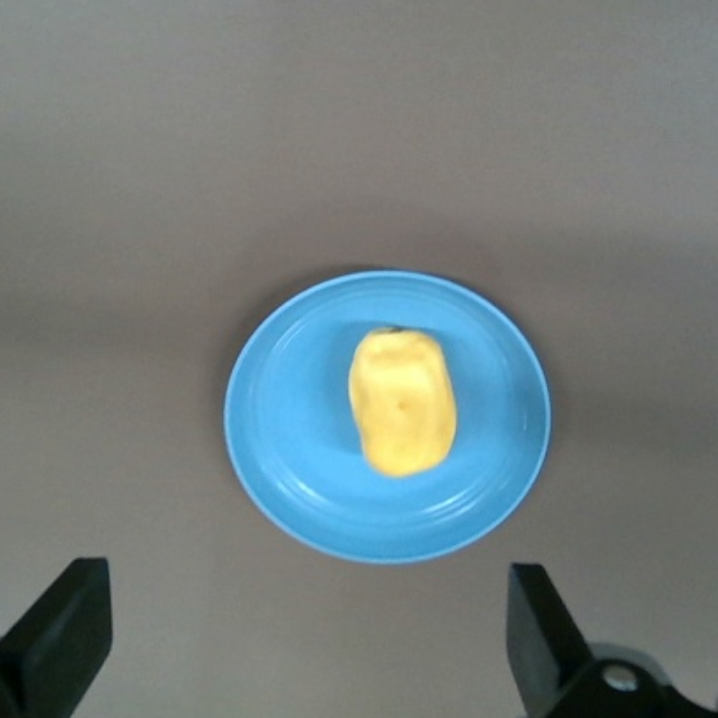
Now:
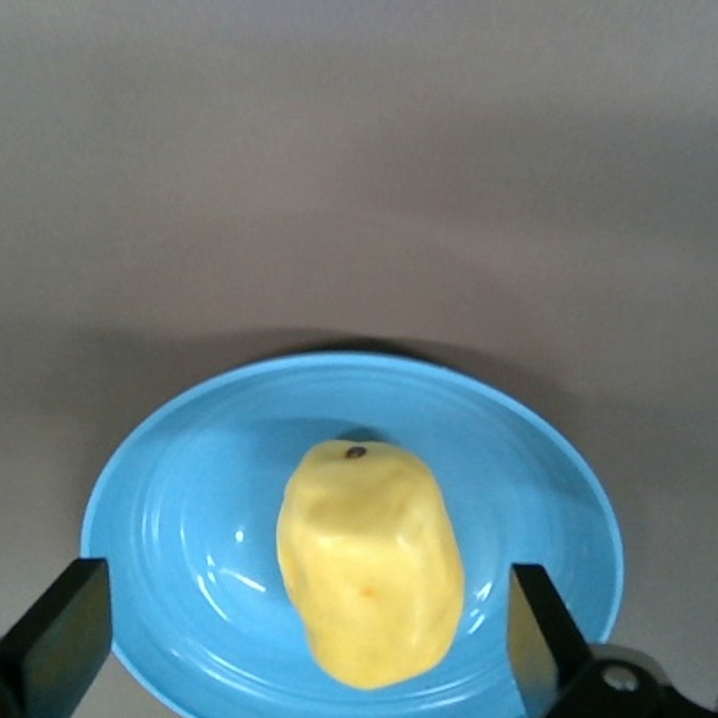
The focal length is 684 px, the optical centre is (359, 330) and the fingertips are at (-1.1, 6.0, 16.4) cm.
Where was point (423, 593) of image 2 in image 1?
[433, 407]
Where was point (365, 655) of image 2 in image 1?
[398, 447]
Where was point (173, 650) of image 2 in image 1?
[263, 467]
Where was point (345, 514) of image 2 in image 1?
[390, 359]
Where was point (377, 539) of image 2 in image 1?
[408, 372]
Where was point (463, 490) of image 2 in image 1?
[457, 368]
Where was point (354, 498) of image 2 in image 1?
[396, 351]
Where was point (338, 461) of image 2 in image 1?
[386, 334]
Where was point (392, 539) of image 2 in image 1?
[416, 373]
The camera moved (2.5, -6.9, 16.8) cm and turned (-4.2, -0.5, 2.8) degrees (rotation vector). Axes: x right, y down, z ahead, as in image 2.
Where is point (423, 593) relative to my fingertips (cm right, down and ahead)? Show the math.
Same point in image 1: (433, 407)
Lens distortion: small
Corrected for the turn = (433, 407) rotated by (4.2, 0.5, -2.8) degrees = (441, 353)
Disparity in y = 353 - 593 = -240 px
Pixels from centre = 353 - 330 = 23 px
Depth = (focal length × move down - pixels from centre × move ahead) / disparity = (684 × (-6.9) - 23 × 16.8) / (-240) = (-4719.6 - 386.4) / (-240) = -5106 / (-240) = 21.3 cm
Right of the camera = (x - centre x) × depth / focal length = (423 - 359) × 21.3 / 684 = 2.0 cm
Down from the camera = (y - centre y) × depth / focal length = (593 - 330) × 21.3 / 684 = 8.2 cm
Offset = (right, down, depth) - fingertips = (2.0, 8.2, 21.3) - (-1.1, 6.0, 16.4) = (3.1, 2.2, 4.9) cm
Between the fingers? no
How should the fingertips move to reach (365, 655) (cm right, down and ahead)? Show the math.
Same point in image 1: (398, 447)
Lens distortion: small
Corrected for the turn = (398, 447) rotated by (4.2, 0.5, -2.8) degrees = (408, 394)
Disparity in y = 394 - 655 = -261 px
Pixels from centre = 394 - 330 = 64 px
Depth = (focal length × move down - pixels from centre × move ahead) / disparity = (684 × (-6.9) - 64 × 16.8) / (-261) = (-4719.6 - 1075.2) / (-261) = -5794.8 / (-261) = 22.2 cm
Right of the camera ≈ 0.2 cm
Down from the camera ≈ 10.7 cm
Offset = (right, down, depth) - fingertips = (0.2, 10.7, 22.2) - (-1.1, 6.0, 16.4) = (1.3, 4.7, 5.8) cm
Between the fingers? no
